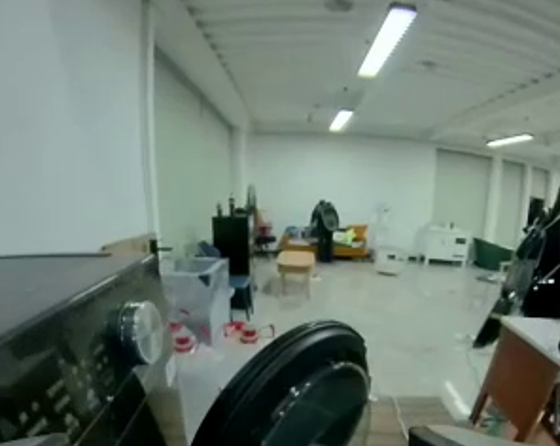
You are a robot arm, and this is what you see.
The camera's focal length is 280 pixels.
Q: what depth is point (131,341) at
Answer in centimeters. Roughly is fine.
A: 22
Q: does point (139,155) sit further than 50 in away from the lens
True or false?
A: True.
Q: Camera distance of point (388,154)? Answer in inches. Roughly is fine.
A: 232
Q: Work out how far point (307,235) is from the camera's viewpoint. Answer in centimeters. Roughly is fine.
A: 593
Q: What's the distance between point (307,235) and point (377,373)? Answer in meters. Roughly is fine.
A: 4.12
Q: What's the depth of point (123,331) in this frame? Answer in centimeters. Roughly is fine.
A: 22
